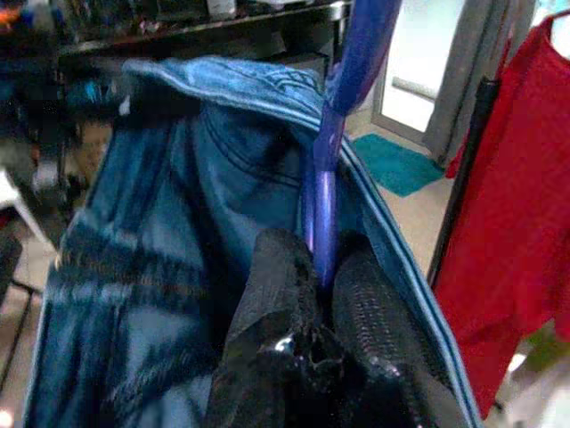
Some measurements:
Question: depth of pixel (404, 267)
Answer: 77 millimeters.

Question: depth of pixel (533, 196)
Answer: 449 millimeters.

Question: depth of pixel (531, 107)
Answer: 494 millimeters.

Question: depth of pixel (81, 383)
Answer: 162 millimeters.

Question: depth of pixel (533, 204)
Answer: 442 millimeters.

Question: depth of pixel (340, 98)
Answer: 69 millimeters.

